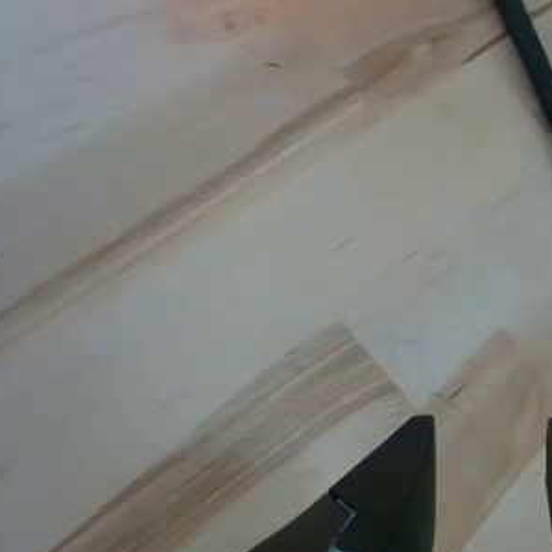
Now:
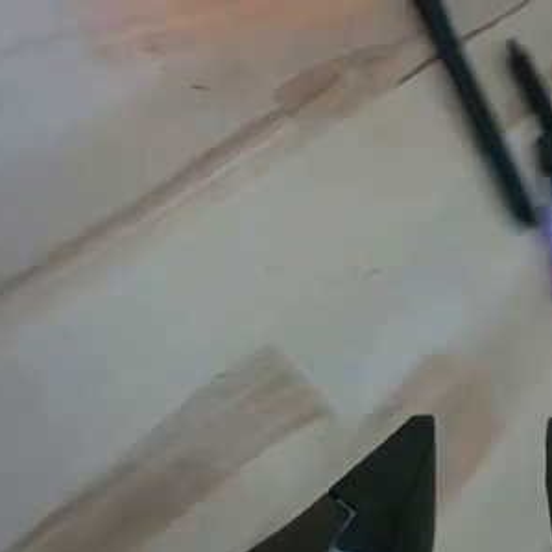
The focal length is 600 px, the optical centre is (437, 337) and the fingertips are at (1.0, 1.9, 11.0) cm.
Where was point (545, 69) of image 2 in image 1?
out of view
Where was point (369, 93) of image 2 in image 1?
[438, 71]
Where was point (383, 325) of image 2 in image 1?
[447, 305]
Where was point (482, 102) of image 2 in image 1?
[550, 79]
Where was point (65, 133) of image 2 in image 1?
[144, 112]
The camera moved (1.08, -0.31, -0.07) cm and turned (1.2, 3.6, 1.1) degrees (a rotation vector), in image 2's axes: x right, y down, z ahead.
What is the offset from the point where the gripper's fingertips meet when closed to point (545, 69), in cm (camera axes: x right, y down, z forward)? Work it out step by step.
Match in image 1: out of view, so can't triangulate
Depth by eye ≈ 30.8 cm
Right of the camera ≈ 5.6 cm
Down from the camera ≈ -13.9 cm
From the fingertips = (right, down, depth) - fingertips = (5.6, -13.9, 30.8) - (1.0, 1.9, 11.0) = (4.6, -15.8, 19.8) cm
Would the fingertips close on that exact spot? no
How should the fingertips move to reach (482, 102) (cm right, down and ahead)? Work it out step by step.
Match in image 1: (550, 79)
Lens distortion: small
Without the rotation = (550, 79) rotated by (-1.2, -3.6, -1.1) degrees = (506, 94)
Disparity in x = 506 - 482 = 24 px
Pixels from centre = 506 - 437 = 69 px
Depth = (focal length · move right - pixels from centre · move ahead) / disparity = (600 · 1.08 - 69 · (-0.07)) / 24 = (648 - (-4.83)) / 24 = 652.83 / 24 = 27.2 cm
Right of the camera = (x - centre x) · depth / focal length = (482 - 437) · 27.2 / 600 = 2.0 cm
Down from the camera = (y - centre y) · depth / focal length = (102 - 337) · 27.2 / 600 = -10.7 cm
From the fingertips = (right, down, depth) - fingertips = (2.0, -10.7, 27.2) - (1.0, 1.9, 11.0) = (1.0, -12.6, 16.2) cm
Would the fingertips close on that exact spot? no
